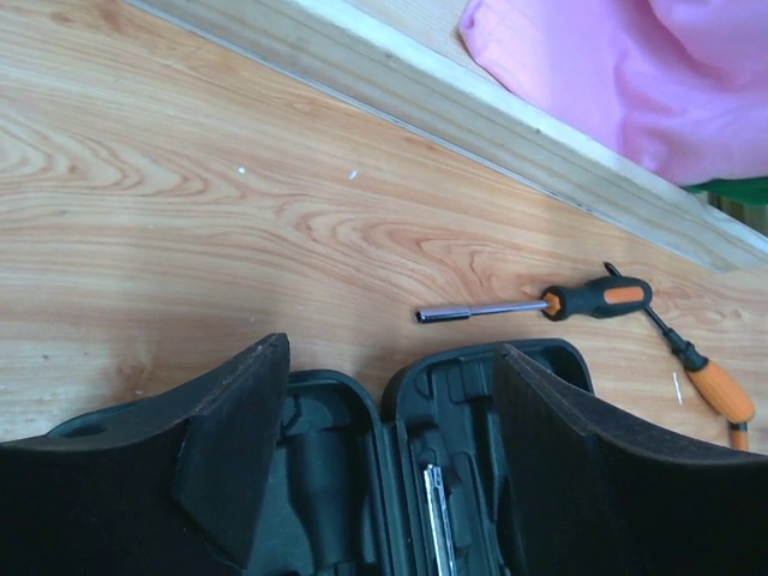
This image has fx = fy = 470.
To bring the screwdriver at 609,297 to the horizontal middle of the image, push it to the left.
To bring the orange handle at 726,396 to the horizontal middle of the image, push it to the left.
Along the image's vertical axis, the orange handle at 726,396 is displaced from the screwdriver at 609,297 in this direction: down.
